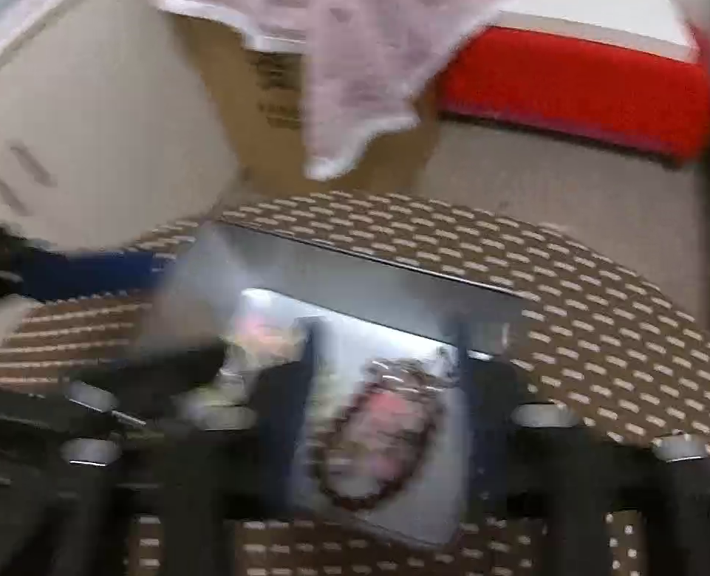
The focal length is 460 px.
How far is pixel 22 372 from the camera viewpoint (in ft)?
0.870

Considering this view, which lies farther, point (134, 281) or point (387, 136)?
point (387, 136)

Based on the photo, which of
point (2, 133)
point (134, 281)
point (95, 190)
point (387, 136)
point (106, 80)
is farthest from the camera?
point (387, 136)

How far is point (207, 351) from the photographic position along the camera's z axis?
128 millimetres

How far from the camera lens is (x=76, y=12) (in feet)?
2.014

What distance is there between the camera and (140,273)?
0.167 meters

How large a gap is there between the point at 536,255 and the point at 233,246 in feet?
0.531

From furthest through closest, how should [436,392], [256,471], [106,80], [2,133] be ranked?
[106,80], [2,133], [436,392], [256,471]

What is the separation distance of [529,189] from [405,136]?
1.204 feet

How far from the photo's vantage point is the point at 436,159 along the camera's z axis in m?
1.254

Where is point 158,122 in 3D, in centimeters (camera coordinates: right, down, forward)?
(-44.9, -35.8, 91.3)

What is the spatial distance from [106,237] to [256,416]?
37.85 inches

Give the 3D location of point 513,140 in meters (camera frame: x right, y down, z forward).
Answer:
(0.464, -0.425, 1.235)

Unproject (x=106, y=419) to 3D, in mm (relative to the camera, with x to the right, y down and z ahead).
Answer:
(-60, 34, 96)

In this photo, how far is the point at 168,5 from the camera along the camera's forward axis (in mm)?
716

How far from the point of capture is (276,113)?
98.3cm

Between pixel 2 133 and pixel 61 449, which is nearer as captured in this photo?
pixel 61 449

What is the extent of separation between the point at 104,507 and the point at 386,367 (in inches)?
6.56

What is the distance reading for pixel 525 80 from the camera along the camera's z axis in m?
1.034

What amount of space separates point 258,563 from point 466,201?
1.093m

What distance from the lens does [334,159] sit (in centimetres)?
81.4

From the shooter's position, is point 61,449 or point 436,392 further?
point 436,392

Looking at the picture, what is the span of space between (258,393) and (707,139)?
134.1cm
